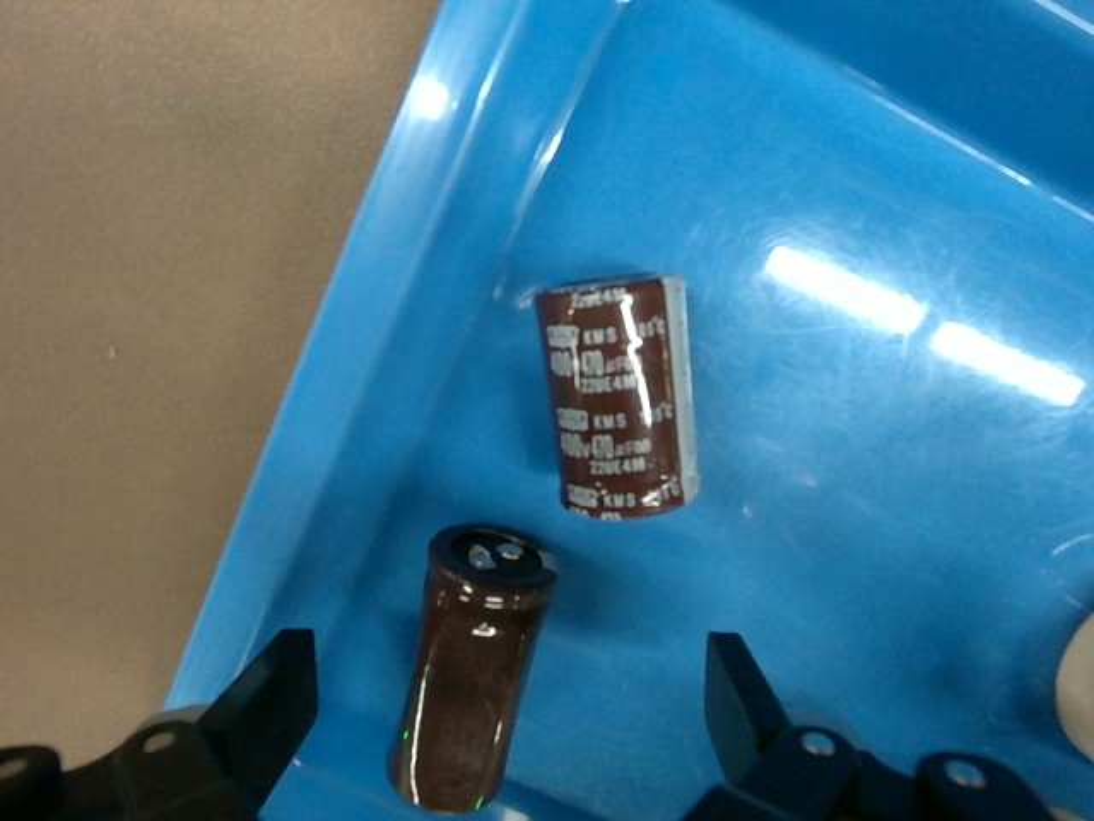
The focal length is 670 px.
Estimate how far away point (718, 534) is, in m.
0.161
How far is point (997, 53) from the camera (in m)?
0.117
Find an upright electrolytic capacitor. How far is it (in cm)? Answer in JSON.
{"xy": [474, 683], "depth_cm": 14.2}
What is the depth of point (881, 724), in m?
0.174
